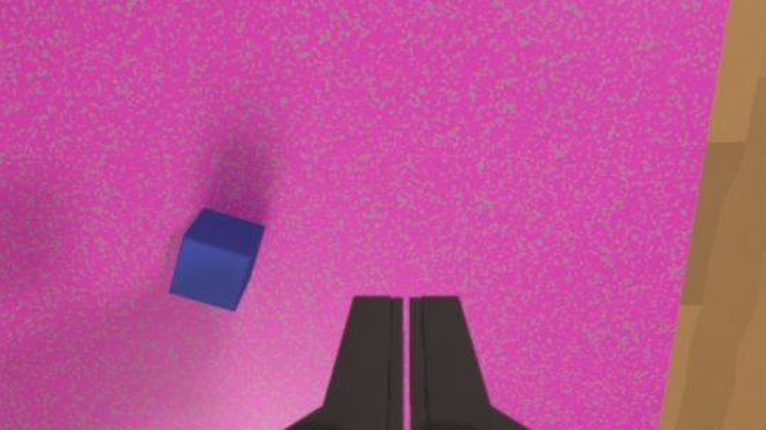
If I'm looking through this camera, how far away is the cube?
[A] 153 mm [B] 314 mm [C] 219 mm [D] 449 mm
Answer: C
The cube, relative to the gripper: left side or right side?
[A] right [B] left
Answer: B
